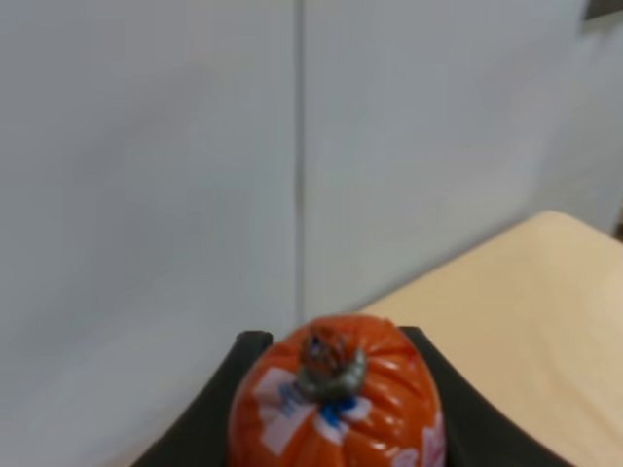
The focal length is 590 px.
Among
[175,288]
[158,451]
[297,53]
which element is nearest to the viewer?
[158,451]

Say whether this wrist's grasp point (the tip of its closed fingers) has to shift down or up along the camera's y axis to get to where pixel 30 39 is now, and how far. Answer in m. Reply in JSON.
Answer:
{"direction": "up", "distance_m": 0.132}

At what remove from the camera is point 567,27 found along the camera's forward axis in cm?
66.6

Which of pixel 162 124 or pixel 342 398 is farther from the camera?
pixel 162 124

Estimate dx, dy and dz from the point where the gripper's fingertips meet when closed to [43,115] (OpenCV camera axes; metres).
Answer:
(-0.158, -0.096, 0.221)

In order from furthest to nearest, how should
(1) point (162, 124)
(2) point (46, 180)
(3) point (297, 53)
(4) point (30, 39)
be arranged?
(3) point (297, 53) > (1) point (162, 124) > (2) point (46, 180) > (4) point (30, 39)

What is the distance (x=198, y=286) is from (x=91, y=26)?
22.4 centimetres

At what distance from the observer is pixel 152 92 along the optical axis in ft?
1.238

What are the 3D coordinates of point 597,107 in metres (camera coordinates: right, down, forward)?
(0.392, -0.177, 0.832)

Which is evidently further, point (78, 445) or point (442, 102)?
point (442, 102)

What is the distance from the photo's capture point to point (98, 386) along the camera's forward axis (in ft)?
1.566

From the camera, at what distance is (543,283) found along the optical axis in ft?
2.293

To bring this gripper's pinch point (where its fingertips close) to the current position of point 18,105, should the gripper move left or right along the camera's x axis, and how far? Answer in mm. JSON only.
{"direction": "left", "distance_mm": 167}

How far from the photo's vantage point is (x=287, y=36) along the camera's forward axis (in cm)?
42.2

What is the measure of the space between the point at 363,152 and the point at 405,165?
70 millimetres

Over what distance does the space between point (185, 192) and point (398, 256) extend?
0.312 m

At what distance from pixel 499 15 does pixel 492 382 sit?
0.352m

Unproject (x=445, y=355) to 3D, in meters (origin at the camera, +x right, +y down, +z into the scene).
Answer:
(0.133, 0.122, 0.605)

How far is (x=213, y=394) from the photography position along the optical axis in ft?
0.300

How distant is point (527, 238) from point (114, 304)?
53.9 centimetres

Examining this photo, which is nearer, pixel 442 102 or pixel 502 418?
pixel 502 418

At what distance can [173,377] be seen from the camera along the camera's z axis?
525 mm

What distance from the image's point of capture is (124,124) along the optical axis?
376 millimetres

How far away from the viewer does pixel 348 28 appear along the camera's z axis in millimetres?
454

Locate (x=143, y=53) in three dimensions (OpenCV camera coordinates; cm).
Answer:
(-10.3, -11.0, 36.1)

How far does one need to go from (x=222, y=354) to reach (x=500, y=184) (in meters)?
0.415

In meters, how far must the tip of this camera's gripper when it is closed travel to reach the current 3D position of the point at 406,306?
0.558
